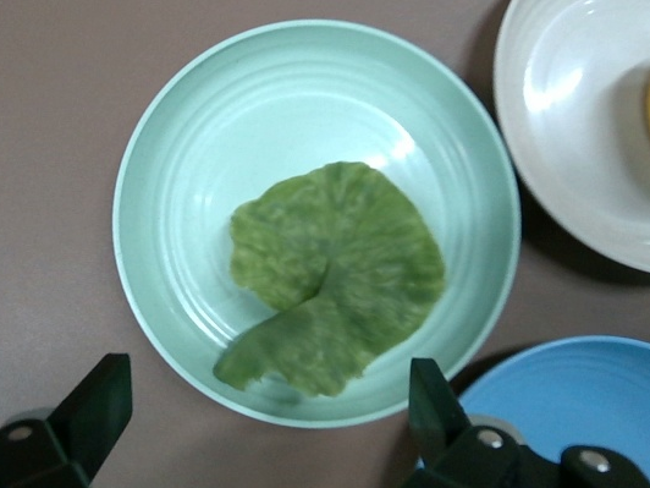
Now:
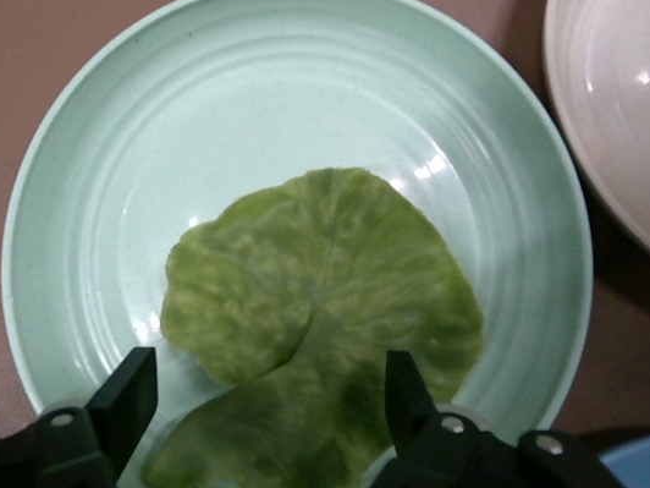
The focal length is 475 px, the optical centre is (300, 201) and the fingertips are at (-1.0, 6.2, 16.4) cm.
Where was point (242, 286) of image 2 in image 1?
[278, 246]
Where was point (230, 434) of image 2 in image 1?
[278, 342]
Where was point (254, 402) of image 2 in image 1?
[295, 320]
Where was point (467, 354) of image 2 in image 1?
[434, 292]
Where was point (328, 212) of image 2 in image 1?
[339, 193]
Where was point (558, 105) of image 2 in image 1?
[502, 117]
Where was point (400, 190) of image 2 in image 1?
[389, 177]
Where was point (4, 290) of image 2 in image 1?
[116, 249]
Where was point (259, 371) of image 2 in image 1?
[292, 304]
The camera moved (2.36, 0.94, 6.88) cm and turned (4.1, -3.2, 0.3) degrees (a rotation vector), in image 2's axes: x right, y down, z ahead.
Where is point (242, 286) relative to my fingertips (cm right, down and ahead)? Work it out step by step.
In image 1: (278, 246)
Lens distortion: small
Without the rotation = (278, 246) rotated by (-4.1, 3.2, -0.3) degrees = (305, 281)
Parallax in x = 305 - 242 = 63 px
Pixels from centre = 305 - 300 = 5 px
Depth = (focal length * move right - pixels from centre * move ahead) / parallax = (475 * 2.36 - 5 * 6.88) / 63 = (1121 - 34.4) / 63 = 1086.6 / 63 = 17.2 cm
Right of the camera = (x - centre x) * depth / focal length = (242 - 300) * 17.2 / 475 = -2.1 cm
Down from the camera = (y - centre y) * depth / focal length = (286 - 201) * 17.2 / 475 = 3.1 cm
Offset = (right, down, depth) - fingertips = (-2.1, 3.1, 17.2) - (-1.0, 6.2, 16.4) = (-1.1, -3.1, 0.8) cm
Is that point where the fingertips would close? no
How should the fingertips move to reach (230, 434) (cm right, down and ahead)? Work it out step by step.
In image 1: (278, 342)
Lens distortion: small
Without the rotation = (278, 342) rotated by (-4.1, 3.2, -0.3) degrees = (305, 380)
Parallax in x = 305 - 230 = 75 px
Pixels from centre = 305 - 300 = 5 px
Depth = (focal length * move right - pixels from centre * move ahead) / parallax = (475 * 2.36 - 5 * 6.88) / 75 = (1121 - 34.4) / 75 = 1086.6 / 75 = 14.5 cm
Right of the camera = (x - centre x) * depth / focal length = (230 - 300) * 14.5 / 475 = -2.1 cm
Down from the camera = (y - centre y) * depth / focal length = (434 - 201) * 14.5 / 475 = 7.1 cm
Offset = (right, down, depth) - fingertips = (-2.1, 7.1, 14.5) - (-1.0, 6.2, 16.4) = (-1.1, 0.9, -1.9) cm
Is that point where the fingertips would close? yes
